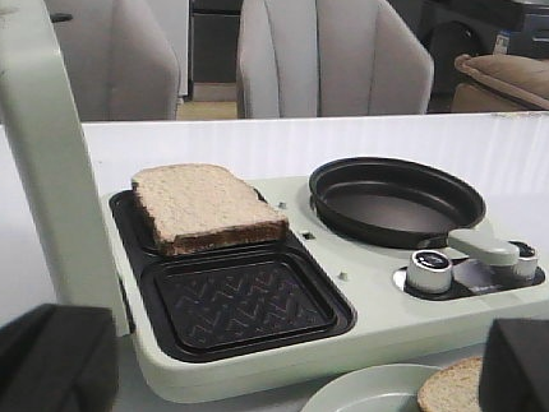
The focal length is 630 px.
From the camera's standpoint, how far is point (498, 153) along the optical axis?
940mm

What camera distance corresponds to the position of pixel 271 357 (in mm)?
392

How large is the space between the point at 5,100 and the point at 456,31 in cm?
226.4

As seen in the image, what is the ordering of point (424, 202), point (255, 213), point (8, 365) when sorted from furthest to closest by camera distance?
point (424, 202) > point (255, 213) > point (8, 365)

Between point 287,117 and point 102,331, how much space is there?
4.467 feet

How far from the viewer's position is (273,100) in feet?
4.551

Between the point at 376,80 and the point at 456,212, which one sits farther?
the point at 376,80

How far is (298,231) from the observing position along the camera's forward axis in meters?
0.532

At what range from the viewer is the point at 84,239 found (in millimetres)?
310

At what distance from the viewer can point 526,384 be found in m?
0.092

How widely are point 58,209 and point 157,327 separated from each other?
0.442 feet

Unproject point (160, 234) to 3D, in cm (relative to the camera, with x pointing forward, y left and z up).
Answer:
(47.5, 8.5, -2.1)

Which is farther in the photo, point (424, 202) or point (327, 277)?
point (424, 202)

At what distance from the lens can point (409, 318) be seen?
1.425 ft

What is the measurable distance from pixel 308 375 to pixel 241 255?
0.118 m

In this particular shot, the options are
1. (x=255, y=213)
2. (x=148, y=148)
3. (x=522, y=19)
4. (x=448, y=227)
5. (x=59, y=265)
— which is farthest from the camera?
(x=522, y=19)

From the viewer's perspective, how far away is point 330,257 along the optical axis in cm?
49.8

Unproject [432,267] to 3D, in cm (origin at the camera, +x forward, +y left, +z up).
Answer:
(46.0, -11.7, -4.5)

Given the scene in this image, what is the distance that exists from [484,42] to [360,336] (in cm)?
199.7

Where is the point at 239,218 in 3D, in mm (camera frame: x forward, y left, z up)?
(506, 28, -10)

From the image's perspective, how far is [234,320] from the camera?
1.391 ft

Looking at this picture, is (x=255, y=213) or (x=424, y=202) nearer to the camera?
(x=255, y=213)

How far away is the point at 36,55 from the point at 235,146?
0.582 m
